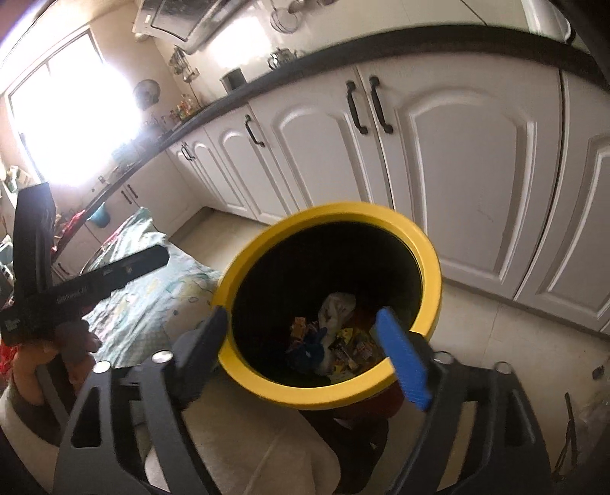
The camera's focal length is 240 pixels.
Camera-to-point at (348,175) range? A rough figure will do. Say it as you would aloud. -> Twenty-four inches
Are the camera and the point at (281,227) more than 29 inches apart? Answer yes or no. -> No
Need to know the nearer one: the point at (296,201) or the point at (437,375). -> The point at (437,375)
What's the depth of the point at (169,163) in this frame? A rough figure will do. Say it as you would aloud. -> Fifty-nine inches
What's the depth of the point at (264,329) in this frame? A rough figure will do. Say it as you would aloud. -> Thirteen inches
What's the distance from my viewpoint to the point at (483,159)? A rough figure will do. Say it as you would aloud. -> Twelve inches
